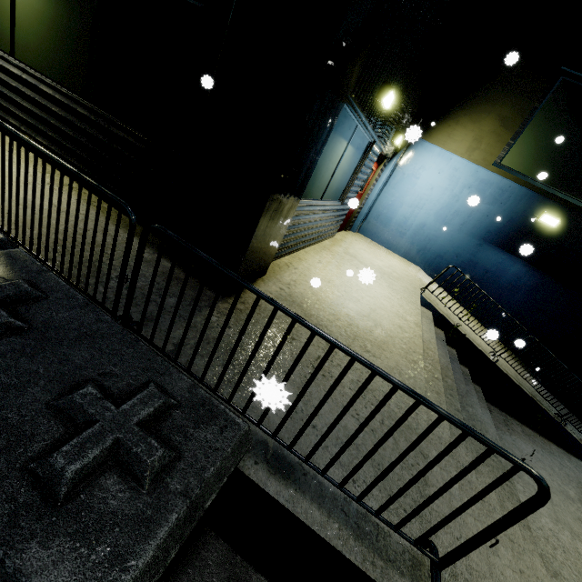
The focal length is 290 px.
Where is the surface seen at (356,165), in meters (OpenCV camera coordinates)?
(1.46, -2.83, 6.54)

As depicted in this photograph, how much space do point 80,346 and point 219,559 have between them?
1575 mm

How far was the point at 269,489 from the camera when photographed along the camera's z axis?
175 centimetres

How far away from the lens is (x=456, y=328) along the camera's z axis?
23.6 feet

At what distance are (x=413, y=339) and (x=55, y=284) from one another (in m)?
4.49

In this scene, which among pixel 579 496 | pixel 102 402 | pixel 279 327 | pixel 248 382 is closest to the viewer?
pixel 102 402

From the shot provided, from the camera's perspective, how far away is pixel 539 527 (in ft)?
14.9

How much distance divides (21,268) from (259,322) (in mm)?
1968

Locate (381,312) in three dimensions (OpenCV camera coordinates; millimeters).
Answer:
(1560, 368, 5016)

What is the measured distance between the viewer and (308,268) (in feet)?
17.3

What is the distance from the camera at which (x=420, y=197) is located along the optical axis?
9.79 metres

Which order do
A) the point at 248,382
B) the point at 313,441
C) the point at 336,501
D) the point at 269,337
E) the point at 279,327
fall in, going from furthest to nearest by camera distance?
the point at 279,327
the point at 269,337
the point at 248,382
the point at 313,441
the point at 336,501

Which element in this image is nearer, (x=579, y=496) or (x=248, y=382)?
(x=248, y=382)

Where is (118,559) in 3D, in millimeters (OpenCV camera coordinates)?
(-550, 858, 929)

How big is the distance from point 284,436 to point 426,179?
9.94 metres

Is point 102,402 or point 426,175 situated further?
point 426,175

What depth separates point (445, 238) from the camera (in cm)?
984

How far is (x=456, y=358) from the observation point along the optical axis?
22.5 ft

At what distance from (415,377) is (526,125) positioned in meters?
9.17

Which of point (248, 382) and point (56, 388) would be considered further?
point (248, 382)

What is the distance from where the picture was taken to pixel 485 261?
31.4 feet

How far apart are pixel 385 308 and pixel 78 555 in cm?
497

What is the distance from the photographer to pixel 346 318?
13.8ft
